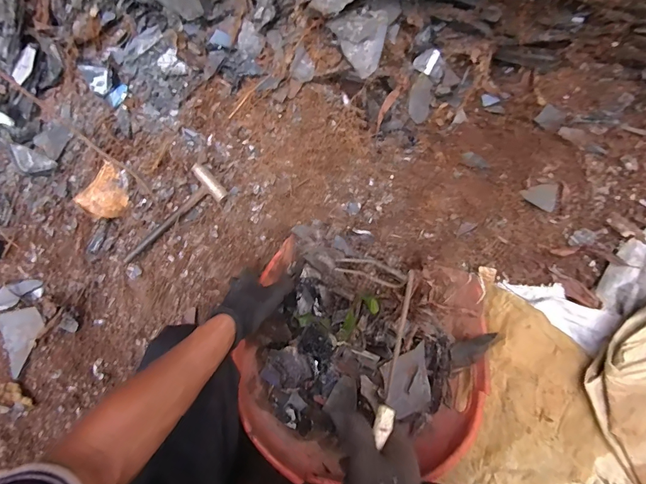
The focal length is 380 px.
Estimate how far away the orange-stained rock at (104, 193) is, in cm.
71.9
